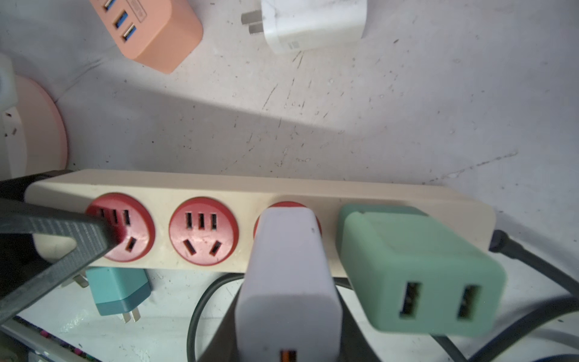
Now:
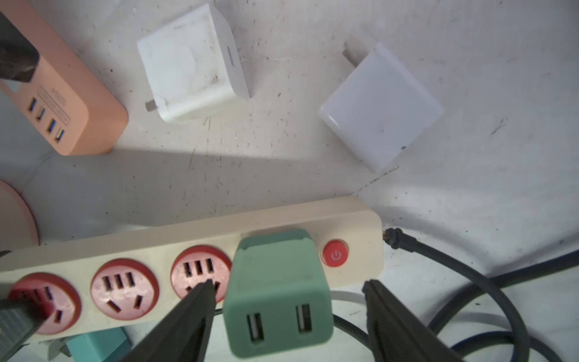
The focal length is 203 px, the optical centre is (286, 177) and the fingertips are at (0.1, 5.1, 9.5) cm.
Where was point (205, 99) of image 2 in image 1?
[327, 19]
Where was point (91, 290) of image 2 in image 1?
[170, 224]
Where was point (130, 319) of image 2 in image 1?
[202, 264]
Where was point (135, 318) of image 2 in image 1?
[207, 264]
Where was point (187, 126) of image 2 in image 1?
[274, 58]
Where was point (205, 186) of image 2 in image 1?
[276, 133]
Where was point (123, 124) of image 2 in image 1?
[195, 41]
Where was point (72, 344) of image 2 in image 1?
[92, 274]
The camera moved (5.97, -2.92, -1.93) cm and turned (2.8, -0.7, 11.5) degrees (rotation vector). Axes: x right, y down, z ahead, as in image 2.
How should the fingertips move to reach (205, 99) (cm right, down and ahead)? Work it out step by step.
Match in image 1: (327, 19)
Lens distortion: small
Corrected for the turn = (327, 19) rotated by (-2.8, 0.7, -11.5) degrees = (298, 29)
Shift in x = 298 - 205 = 93 px
Pixels from centre = 298 - 286 = 12 px
Depth = (focal length * move right - pixels from centre * move ahead) / shift = (203 * 5.97 - 12 * (-1.93)) / 93 = (1211.91 - (-23.16)) / 93 = 1235.07 / 93 = 13.3 cm
Right of the camera ~ -5.2 cm
Down from the camera ~ -4.7 cm
From the fingertips = (right, down, depth) - fingertips = (-5.2, -4.7, 13.3) - (0.1, 5.1, 9.5) = (-5.3, -9.8, 3.8) cm
Is that point where the fingertips would close? no
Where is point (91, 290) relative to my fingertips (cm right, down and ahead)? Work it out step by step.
Match in image 1: (170, 224)
Lens distortion: small
Corrected for the turn = (170, 224) rotated by (-2.8, 0.7, -11.5) degrees = (184, 256)
Shift in x = 184 - 91 = 93 px
Pixels from centre = 184 - 286 = -102 px
Depth = (focal length * move right - pixels from centre * move ahead) / shift = (203 * 5.97 - (-102) * (-1.93)) / 93 = (1211.91 - 196.86) / 93 = 1015.05 / 93 = 10.9 cm
Right of the camera ~ -10.5 cm
Down from the camera ~ 5.7 cm
From the fingertips = (right, down, depth) - fingertips = (-10.5, 5.7, 10.9) - (0.1, 5.1, 9.5) = (-10.6, 0.6, 1.4) cm
Is that point where the fingertips would close? no
